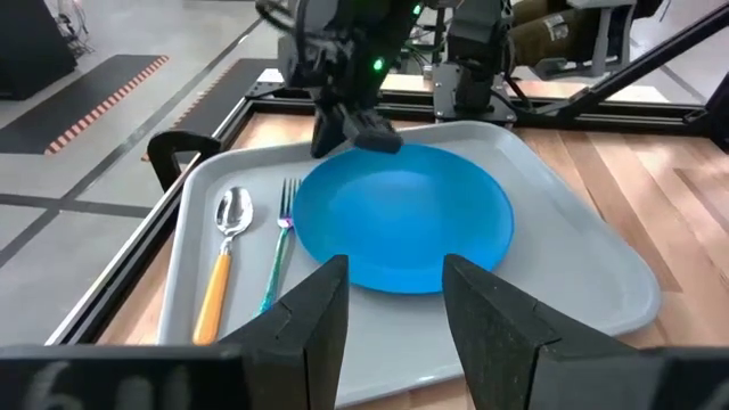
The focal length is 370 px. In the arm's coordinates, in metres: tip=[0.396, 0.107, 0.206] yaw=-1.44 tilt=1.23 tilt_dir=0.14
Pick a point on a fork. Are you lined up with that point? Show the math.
Fork: at (277, 253)
Going straight down, the gripper lands: below the picture
Gap right in the picture ~ -0.112 m
Gap up in the picture ~ 0.199 m
Picture right, in the arm's axes = (cos(yaw), sin(yaw)) = (cos(-1.44), sin(-1.44)) = (0.130, -0.991)
Picture up, in the arm's axes = (-sin(yaw), cos(yaw)) = (0.991, 0.130)
Move = gap right * picture right + gap up * picture up = -0.112 * (0.130, -0.991) + 0.199 * (0.991, 0.130) = (0.183, 0.137) m
Goal = tip + move = (0.396, 0.107) + (0.183, 0.137) = (0.579, 0.244) m
Distance to move = sqrt(0.183**2 + 0.137**2) = 0.229 m
Lined up (within 0.02 m)? 0.229 >= 0.02, so no
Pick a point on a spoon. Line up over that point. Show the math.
Spoon: at (220, 264)
Going straight down, the gripper lands: below the picture
Gap right in the picture ~ -0.166 m
Gap up in the picture ~ 0.179 m
Picture right, in the arm's axes = (cos(yaw), sin(yaw)) = (cos(-1.44), sin(-1.44)) = (0.130, -0.991)
Picture up, in the arm's axes = (-sin(yaw), cos(yaw)) = (0.991, 0.130)
Move = gap right * picture right + gap up * picture up = -0.166 * (0.130, -0.991) + 0.179 * (0.991, 0.130) = (0.156, 0.188) m
Goal = tip + move = (0.396, 0.107) + (0.156, 0.188) = (0.552, 0.295) m
Distance to move = sqrt(0.156**2 + 0.188**2) = 0.244 m
Already lined up (within 0.02 m)? 0.244 >= 0.02, so no
